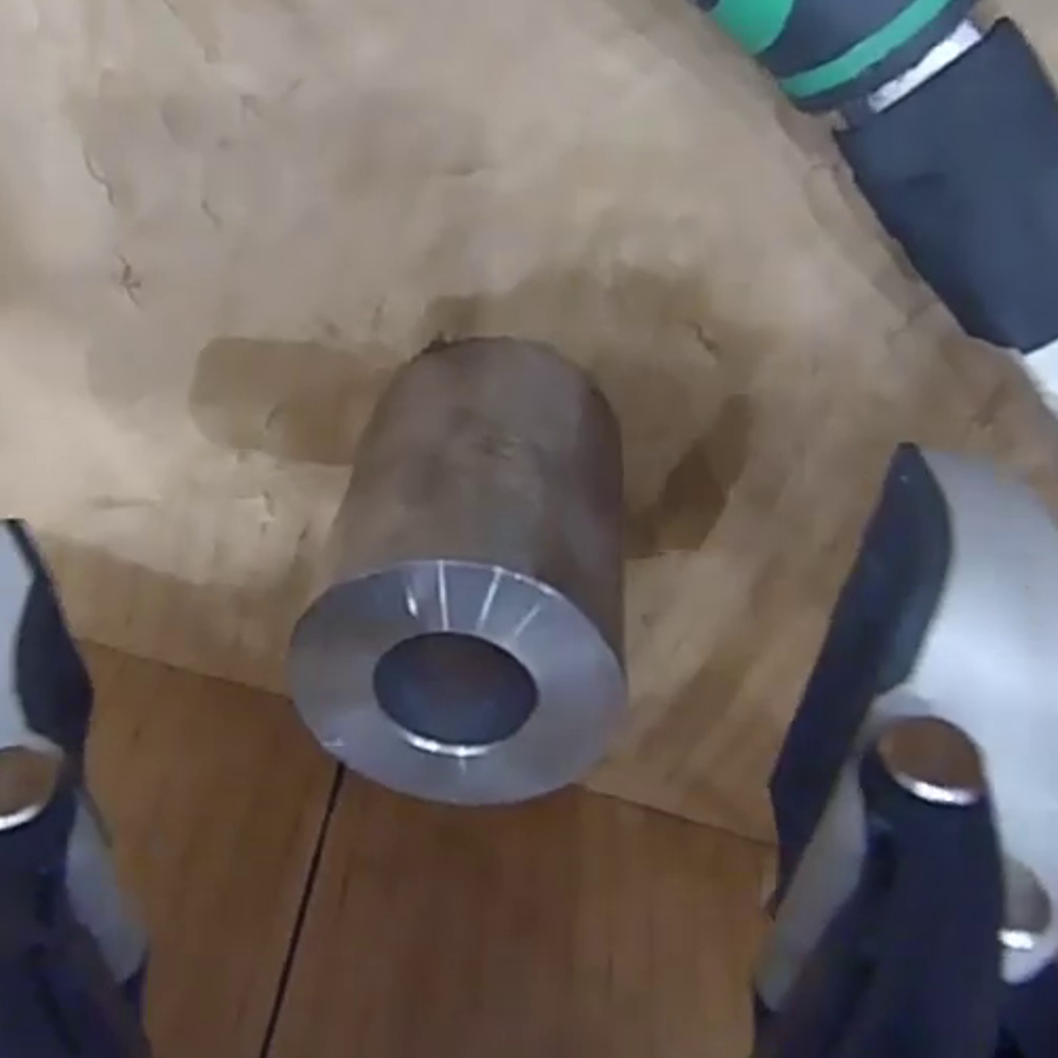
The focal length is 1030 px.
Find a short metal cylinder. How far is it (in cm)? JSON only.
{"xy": [462, 517], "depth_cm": 11.6}
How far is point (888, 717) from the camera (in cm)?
8.5
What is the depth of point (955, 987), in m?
0.067
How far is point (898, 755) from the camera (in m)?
0.081
